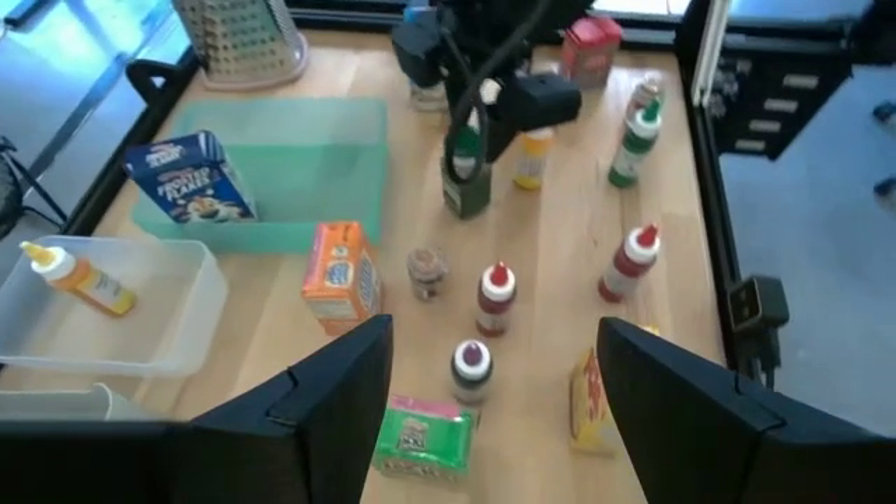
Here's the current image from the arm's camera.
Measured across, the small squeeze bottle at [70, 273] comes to 33 millimeters.
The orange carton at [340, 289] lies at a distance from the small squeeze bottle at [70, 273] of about 270 millimeters.
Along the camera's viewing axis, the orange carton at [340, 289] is 352 millimeters out.
